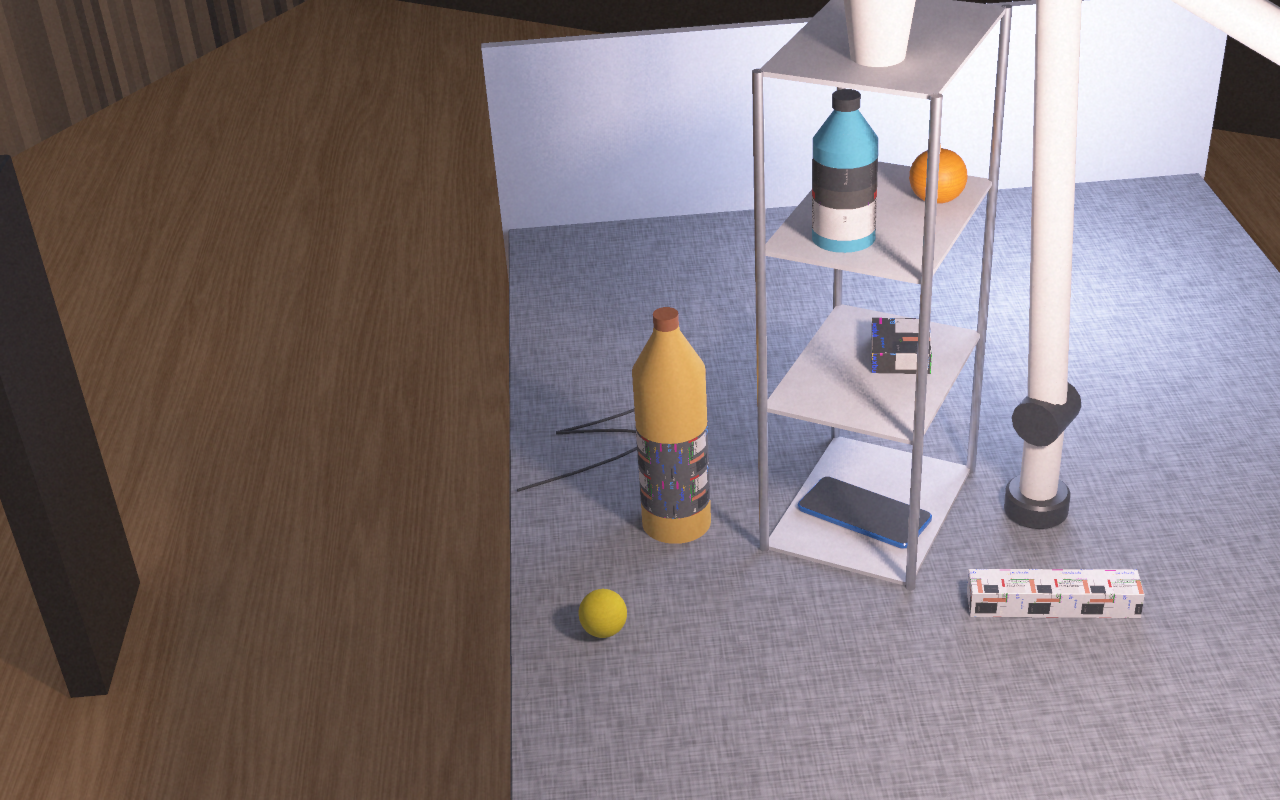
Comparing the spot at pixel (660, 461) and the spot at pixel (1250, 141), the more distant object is the spot at pixel (1250, 141).
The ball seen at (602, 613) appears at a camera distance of 1.8 m.
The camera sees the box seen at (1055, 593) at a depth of 1.8 m.
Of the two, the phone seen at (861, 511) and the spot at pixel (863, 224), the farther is the phone seen at (861, 511).
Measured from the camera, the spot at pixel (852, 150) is 1.7 m away.
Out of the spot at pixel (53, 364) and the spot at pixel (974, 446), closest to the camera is the spot at pixel (974, 446).
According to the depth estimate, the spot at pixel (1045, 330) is 1.8 m from the camera.
